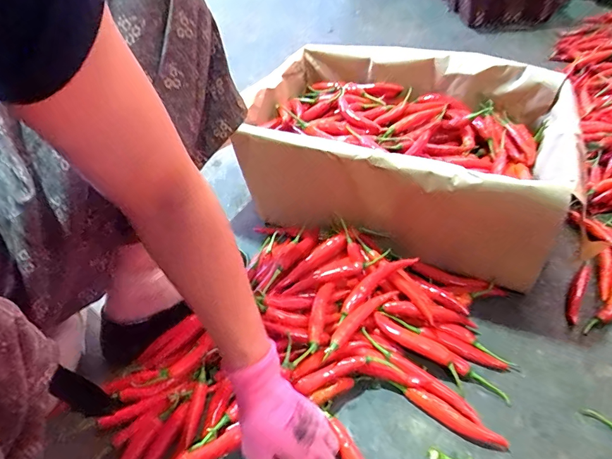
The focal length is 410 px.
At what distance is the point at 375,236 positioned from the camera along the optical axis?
66.1 centimetres

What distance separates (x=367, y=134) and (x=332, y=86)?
0.610ft

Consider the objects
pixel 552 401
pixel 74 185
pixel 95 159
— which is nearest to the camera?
pixel 95 159

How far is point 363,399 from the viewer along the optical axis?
0.524 meters

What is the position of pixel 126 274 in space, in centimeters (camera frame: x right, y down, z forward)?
(-22.9, 5.8, 52.7)

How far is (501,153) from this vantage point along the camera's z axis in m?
0.639

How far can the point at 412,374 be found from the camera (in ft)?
1.694

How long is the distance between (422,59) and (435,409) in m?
0.565

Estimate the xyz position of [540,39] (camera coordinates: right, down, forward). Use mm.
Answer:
(752, -608, 1325)

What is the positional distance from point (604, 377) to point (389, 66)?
614 millimetres

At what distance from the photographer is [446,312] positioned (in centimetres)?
57.6

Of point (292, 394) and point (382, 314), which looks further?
point (382, 314)

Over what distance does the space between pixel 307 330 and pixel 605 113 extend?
2.710ft

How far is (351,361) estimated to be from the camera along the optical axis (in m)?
0.524

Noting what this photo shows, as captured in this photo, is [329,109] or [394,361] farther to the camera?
[329,109]

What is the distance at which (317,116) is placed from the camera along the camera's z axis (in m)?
0.718

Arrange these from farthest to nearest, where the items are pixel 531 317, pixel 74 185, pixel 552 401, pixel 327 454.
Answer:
pixel 531 317 → pixel 552 401 → pixel 327 454 → pixel 74 185

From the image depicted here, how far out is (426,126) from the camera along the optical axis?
0.679 meters

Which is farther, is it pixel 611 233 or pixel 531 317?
pixel 611 233

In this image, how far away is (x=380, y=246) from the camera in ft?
2.204

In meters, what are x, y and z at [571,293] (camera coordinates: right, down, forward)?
(0.409, 0.099, 0.636)

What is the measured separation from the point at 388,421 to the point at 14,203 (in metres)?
0.456

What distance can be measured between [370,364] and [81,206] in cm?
37.3
